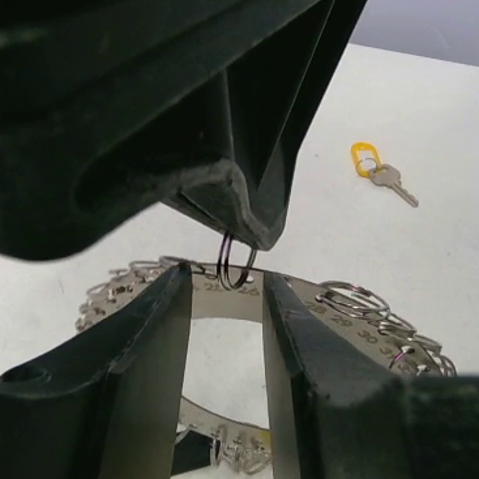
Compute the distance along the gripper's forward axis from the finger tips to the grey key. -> Around 22.2 cm forward.
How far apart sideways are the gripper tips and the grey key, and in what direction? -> Estimate: 12.1 cm right.
